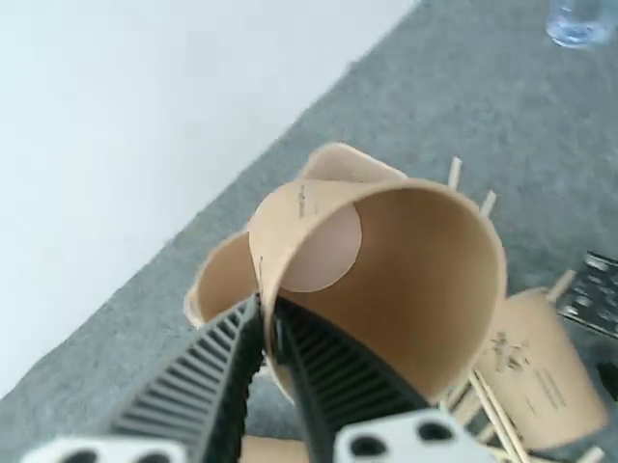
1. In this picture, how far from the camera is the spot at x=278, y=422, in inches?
13.4 in.
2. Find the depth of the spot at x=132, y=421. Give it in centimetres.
8.2 cm.
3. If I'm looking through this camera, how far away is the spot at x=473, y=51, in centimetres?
43.5 cm.
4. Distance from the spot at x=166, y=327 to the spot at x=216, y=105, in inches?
8.4 in.
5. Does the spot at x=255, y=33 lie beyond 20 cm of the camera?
Yes.
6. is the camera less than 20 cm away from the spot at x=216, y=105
No.
